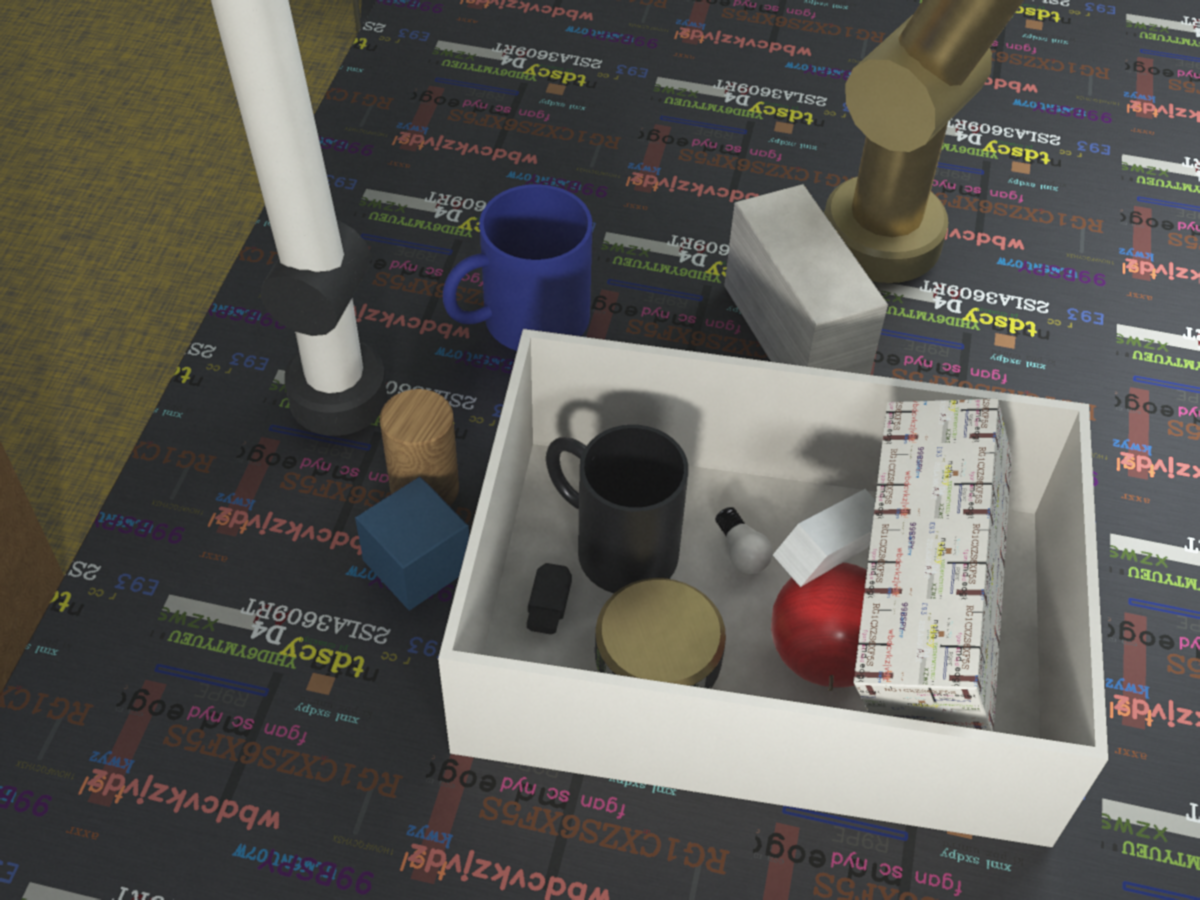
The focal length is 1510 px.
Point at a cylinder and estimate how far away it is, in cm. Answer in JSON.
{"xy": [420, 442], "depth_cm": 101.0}
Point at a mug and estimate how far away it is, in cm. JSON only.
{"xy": [526, 282], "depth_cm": 111.1}
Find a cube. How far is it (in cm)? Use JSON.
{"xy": [413, 542], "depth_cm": 99.7}
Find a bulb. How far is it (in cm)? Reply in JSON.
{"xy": [744, 542], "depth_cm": 102.9}
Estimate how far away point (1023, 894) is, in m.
0.914
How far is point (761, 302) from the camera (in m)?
1.156
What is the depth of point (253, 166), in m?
2.672
